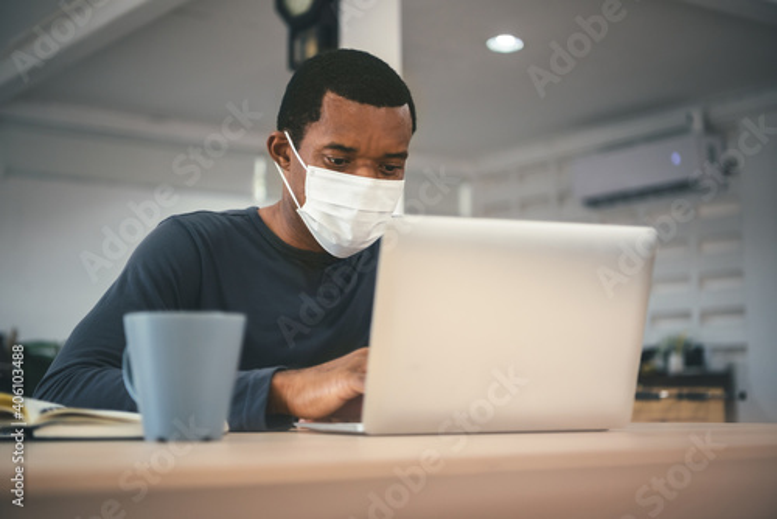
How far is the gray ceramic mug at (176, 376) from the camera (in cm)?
72.6
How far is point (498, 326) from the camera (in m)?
0.90
